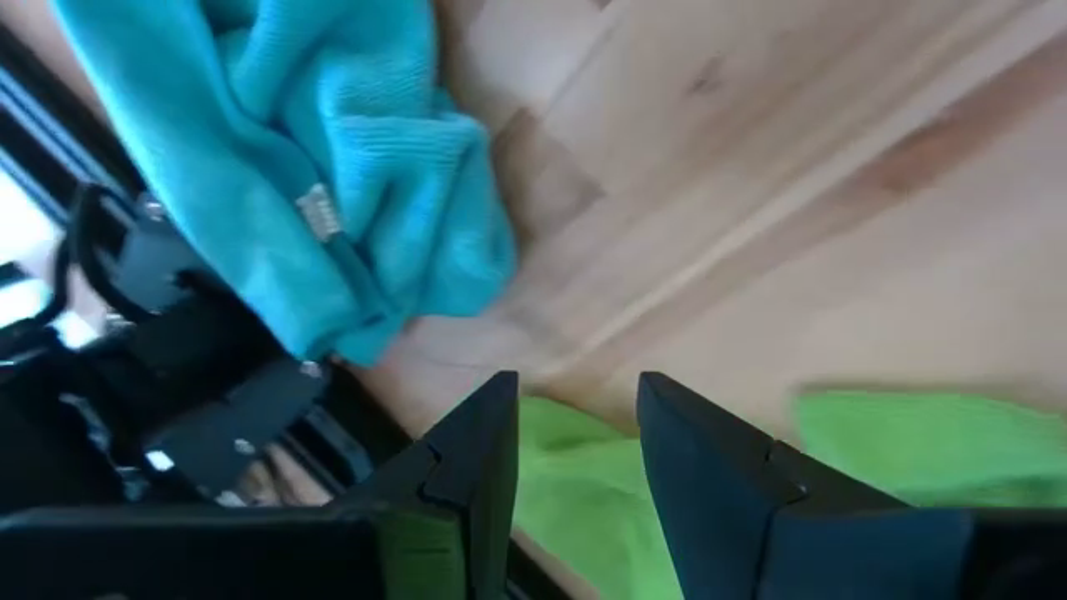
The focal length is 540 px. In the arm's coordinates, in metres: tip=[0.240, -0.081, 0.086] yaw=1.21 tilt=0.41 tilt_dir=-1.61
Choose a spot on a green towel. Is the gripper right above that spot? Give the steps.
Green towel: at (934, 442)
Where the gripper would land: (674, 238)
Gap right in the picture ≈ 0.095 m
Gap up in the picture ≈ -0.057 m
Picture right, in the arm's axes = (cos(yaw), sin(yaw)) = (cos(1.21), sin(1.21)) = (0.353, 0.936)
Picture up, in the arm's axes = (-sin(yaw), cos(yaw)) = (-0.936, 0.353)
Move = gap right × picture right + gap up × picture up = 0.095 × (0.353, 0.936) + (-0.057) × (-0.936, 0.353) = (0.087, 0.069) m
Target = tip + move = (0.240, -0.081) + (0.087, 0.069) = (0.327, -0.012) m
Length of the move = √(0.087² + 0.069²) = 0.111 m
Lined up (within 0.02 m)? 0.111 ≥ 0.02, so no
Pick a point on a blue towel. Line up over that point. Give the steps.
Blue towel: at (334, 169)
Where the gripper would land: (674, 238)
Gap right in the picture ≈ -0.115 m
Gap up in the picture ≈ 0.023 m
Picture right, in the arm's axes = (cos(yaw), sin(yaw)) = (cos(1.21), sin(1.21)) = (0.353, 0.936)
Picture up, in the arm's axes = (-sin(yaw), cos(yaw)) = (-0.936, 0.353)
Move = gap right × picture right + gap up × picture up = -0.115 × (0.353, 0.936) + 0.023 × (-0.936, 0.353) = (-0.062, -0.100) m
Target = tip + move = (0.240, -0.081) + (-0.062, -0.100) = (0.178, -0.181) m
Length of the move = √((-0.062)² + (-0.100)²) = 0.118 m
Lined up to begin with (within 0.02 m)? 0.118 ≥ 0.02, so no
